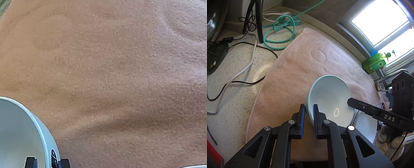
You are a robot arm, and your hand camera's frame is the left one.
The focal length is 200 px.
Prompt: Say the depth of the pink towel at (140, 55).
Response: about 189 millimetres

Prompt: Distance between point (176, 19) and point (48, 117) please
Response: about 170 millimetres

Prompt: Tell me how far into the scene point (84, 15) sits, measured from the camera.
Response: about 225 millimetres

